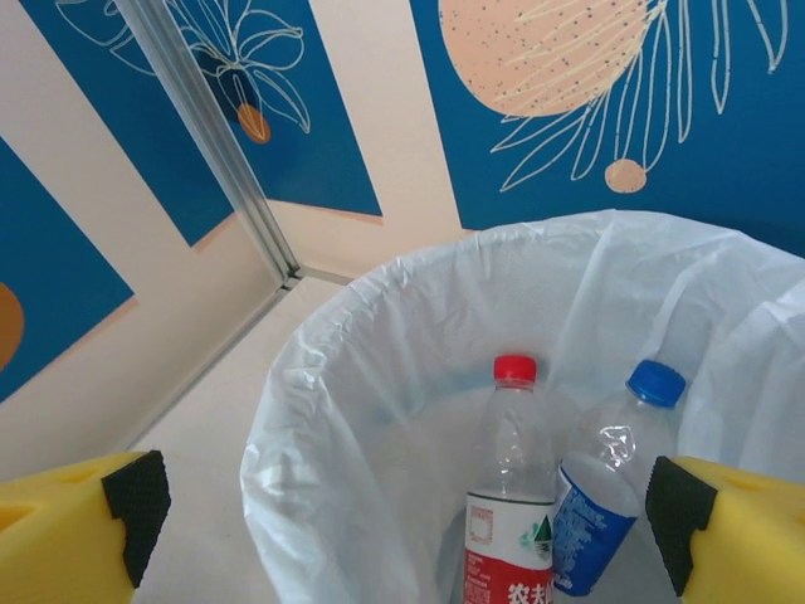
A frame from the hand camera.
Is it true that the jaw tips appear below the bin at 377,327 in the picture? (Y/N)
Y
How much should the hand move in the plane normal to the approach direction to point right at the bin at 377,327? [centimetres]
left: 1.8 cm, down: 8.5 cm
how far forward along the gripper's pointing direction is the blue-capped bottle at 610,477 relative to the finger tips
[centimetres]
16.9 cm
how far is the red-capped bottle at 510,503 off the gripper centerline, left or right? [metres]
right: 0.070 m
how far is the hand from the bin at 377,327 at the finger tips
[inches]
8.9 in
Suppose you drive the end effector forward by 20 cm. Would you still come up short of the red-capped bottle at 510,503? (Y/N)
N
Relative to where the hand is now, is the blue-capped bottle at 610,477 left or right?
right
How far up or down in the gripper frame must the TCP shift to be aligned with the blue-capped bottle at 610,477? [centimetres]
down: 17.5 cm
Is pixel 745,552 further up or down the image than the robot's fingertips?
down
